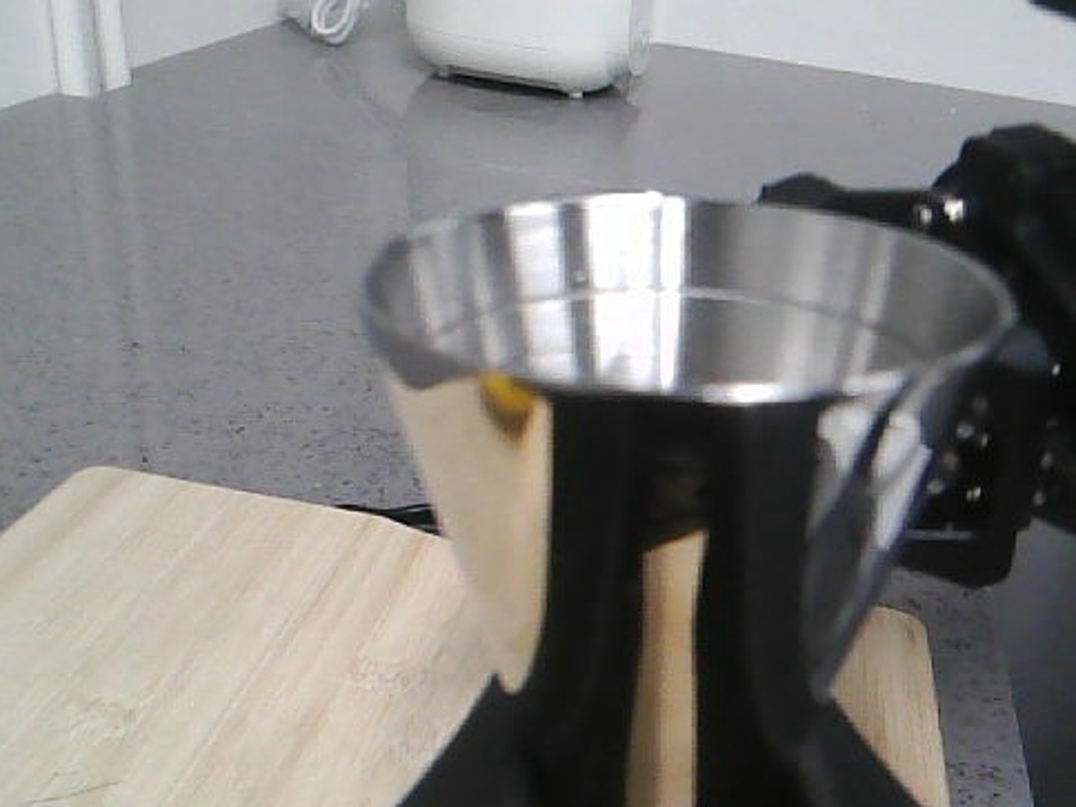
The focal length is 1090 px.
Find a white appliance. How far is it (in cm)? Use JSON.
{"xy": [539, 5], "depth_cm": 91.5}
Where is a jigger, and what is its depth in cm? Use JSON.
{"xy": [679, 410], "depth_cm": 6.6}
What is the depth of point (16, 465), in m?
0.39
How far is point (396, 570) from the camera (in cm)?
33.4
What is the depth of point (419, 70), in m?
0.99
